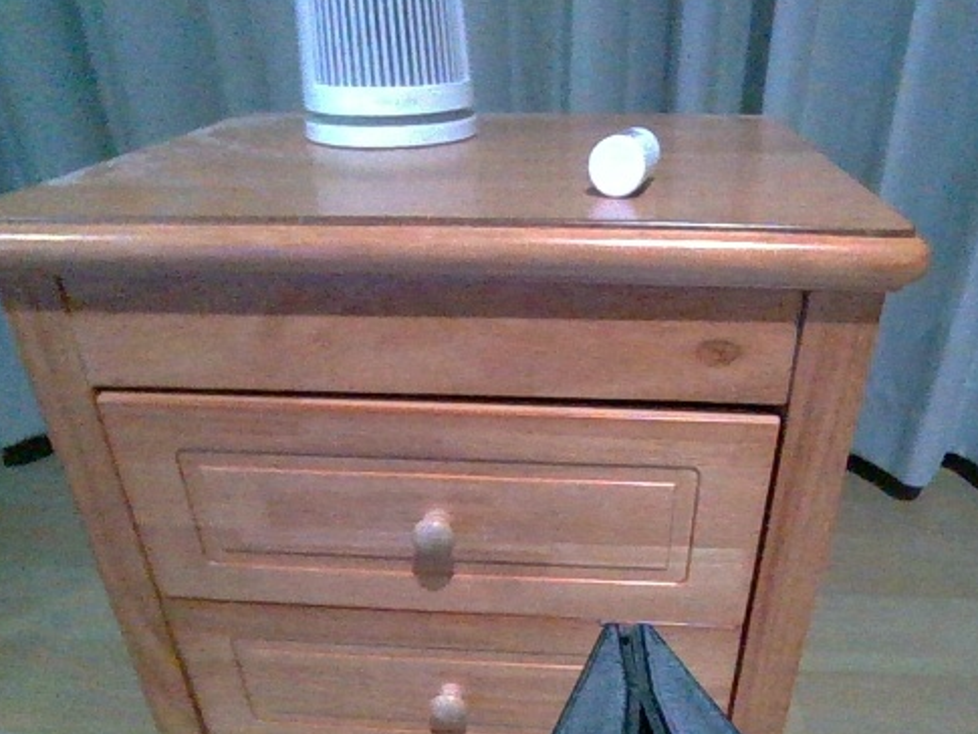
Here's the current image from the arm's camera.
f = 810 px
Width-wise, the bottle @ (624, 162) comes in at 3 cm.
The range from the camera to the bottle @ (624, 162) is 41 cm.
